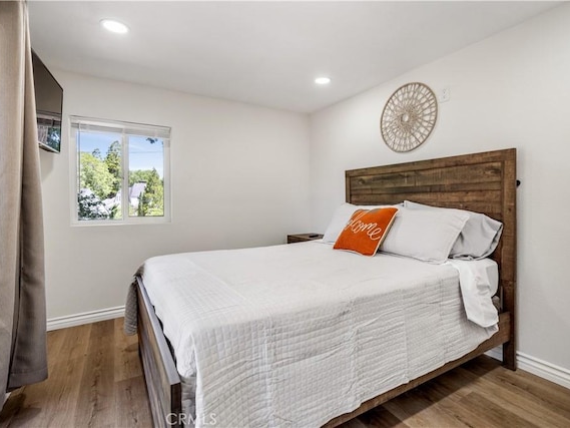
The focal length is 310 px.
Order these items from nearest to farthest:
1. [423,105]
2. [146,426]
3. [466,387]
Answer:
[146,426] → [466,387] → [423,105]

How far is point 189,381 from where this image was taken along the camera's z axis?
103cm

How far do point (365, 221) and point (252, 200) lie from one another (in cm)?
169

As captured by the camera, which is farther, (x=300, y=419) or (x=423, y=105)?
(x=423, y=105)

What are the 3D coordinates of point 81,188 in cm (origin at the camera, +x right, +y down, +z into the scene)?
(-194, -24, 297)

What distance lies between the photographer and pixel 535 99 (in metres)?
1.98

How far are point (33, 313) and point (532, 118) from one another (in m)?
3.23

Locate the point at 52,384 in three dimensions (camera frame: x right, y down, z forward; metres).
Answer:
(-1.43, 1.05, 1.92)

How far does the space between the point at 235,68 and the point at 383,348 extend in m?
2.48

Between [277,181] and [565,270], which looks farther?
[277,181]

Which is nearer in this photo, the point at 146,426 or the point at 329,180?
the point at 146,426

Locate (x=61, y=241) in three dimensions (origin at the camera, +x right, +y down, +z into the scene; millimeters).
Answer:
(-2019, 246, 2813)

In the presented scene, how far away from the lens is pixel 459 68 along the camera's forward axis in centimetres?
240

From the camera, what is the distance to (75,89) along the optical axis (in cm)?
282

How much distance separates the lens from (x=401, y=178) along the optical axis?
281 centimetres

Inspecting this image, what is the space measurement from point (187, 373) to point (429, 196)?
7.48 feet

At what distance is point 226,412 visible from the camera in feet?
3.35

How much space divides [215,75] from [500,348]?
323cm

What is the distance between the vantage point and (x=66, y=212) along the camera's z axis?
2.83 m

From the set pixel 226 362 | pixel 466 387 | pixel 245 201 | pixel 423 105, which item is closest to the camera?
pixel 226 362

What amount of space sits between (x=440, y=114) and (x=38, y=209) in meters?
2.89

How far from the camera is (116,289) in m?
3.05

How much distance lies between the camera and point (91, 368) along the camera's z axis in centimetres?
211
